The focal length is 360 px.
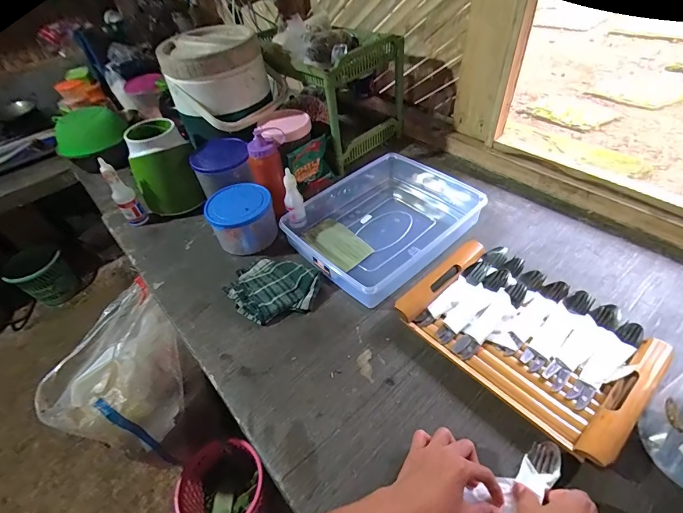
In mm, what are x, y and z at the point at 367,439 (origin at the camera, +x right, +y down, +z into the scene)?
(37, 259, 507)

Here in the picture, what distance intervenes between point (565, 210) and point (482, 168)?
221mm

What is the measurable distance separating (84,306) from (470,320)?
2.271m

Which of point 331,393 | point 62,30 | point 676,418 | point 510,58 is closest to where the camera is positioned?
point 676,418

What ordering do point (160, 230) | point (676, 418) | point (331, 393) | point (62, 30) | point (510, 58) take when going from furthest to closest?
point (62, 30) → point (160, 230) → point (510, 58) → point (331, 393) → point (676, 418)

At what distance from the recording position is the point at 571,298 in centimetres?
60.3

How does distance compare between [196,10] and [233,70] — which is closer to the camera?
[233,70]

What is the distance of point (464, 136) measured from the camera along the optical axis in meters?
0.957

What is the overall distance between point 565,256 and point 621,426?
34.8 centimetres

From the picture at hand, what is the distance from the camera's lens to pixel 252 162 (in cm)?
77.6

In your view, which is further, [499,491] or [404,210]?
[404,210]

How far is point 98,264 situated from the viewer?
7.463 feet

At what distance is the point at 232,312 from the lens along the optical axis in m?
0.674

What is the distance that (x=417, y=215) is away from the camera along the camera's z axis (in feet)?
2.704

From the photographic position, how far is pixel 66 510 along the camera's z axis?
1.314 metres

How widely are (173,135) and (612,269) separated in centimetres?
95.5

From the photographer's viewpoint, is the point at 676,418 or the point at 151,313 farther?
the point at 151,313

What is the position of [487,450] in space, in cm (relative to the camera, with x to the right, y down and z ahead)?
(19.6, 26.0, 48.2)

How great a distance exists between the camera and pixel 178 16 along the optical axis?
5.473 feet

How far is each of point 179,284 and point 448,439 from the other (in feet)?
1.969

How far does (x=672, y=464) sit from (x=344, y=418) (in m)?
0.414

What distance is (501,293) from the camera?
2.022ft

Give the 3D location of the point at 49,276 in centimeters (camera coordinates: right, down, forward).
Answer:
(-155.4, 10.8, 190.9)
